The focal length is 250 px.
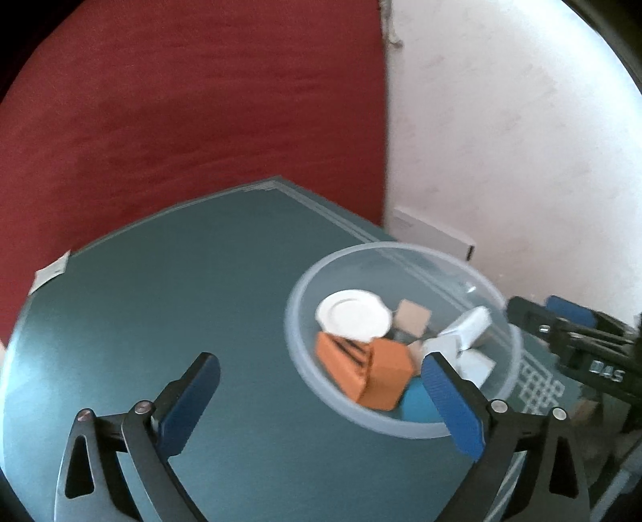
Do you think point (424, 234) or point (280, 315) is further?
point (424, 234)

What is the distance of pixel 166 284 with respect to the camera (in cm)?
28.2

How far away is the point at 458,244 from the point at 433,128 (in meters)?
0.47

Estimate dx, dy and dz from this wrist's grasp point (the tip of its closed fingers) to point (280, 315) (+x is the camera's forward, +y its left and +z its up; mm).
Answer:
(120, 38, -7)

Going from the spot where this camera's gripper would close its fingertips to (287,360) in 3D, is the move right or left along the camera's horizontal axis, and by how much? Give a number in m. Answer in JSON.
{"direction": "left", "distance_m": 0.027}

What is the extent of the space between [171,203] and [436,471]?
631mm

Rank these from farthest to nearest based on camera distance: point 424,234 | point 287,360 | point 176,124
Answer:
1. point 424,234
2. point 176,124
3. point 287,360

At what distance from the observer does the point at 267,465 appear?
0.447 ft

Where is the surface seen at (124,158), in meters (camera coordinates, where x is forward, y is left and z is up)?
(0.353, 0.404, 0.244)

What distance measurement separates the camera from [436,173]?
32.94 inches

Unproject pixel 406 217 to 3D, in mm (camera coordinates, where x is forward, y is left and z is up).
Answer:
(1013, -385, 252)

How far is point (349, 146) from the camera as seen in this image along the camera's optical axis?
68.5 centimetres

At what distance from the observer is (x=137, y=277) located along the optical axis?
11.52 inches

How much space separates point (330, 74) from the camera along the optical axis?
50.5 centimetres

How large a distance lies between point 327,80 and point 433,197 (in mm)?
622

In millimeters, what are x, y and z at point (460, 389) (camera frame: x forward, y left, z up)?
(70, -50, -40)

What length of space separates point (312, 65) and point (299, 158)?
268 millimetres

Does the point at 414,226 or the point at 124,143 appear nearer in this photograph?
the point at 124,143

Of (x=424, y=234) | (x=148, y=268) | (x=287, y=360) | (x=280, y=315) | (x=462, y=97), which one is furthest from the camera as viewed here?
(x=424, y=234)

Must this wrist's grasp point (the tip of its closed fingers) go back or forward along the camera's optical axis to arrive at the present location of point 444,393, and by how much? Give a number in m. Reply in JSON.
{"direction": "back", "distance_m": 0.052}

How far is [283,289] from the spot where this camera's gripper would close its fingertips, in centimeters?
15.5

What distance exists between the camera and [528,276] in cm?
62.6

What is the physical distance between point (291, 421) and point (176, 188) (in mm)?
522

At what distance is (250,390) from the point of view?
0.19 meters

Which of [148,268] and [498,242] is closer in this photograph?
[148,268]

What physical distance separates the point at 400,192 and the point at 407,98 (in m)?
0.43

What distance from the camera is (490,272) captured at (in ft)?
2.53
